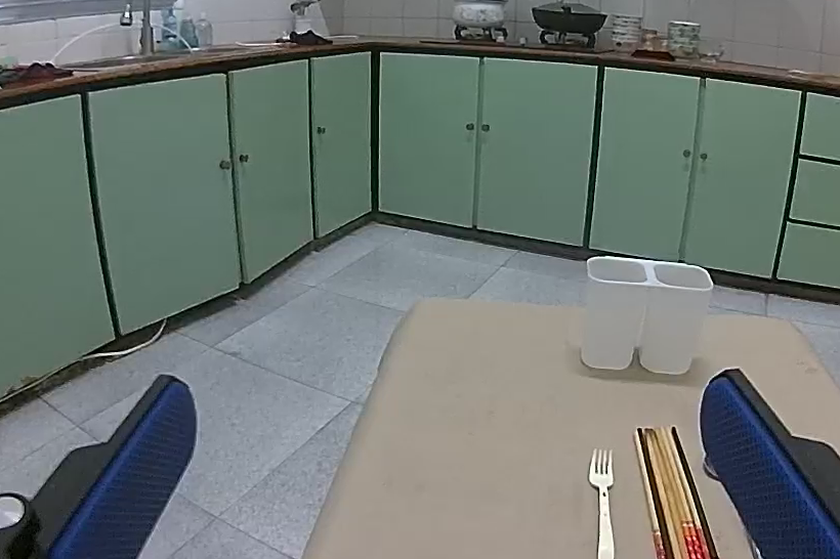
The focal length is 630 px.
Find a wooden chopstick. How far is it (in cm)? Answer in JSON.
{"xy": [672, 430], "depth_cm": 60.8}
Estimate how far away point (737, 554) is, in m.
0.432
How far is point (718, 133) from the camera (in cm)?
202.5
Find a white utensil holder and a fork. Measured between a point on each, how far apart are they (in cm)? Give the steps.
White utensil holder: at (615, 301), depth ≈ 70.2 cm
Fork: at (598, 458), depth ≈ 57.1 cm
Gap in the image plane ≈ 14.4 cm
Depth gap = 70.2 - 57.1 = 13.1 cm
Distance = √(gap in the image plane² + depth gap²) = √(14.4² + 13.1²) = 19.5 cm
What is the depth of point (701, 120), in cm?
203.9
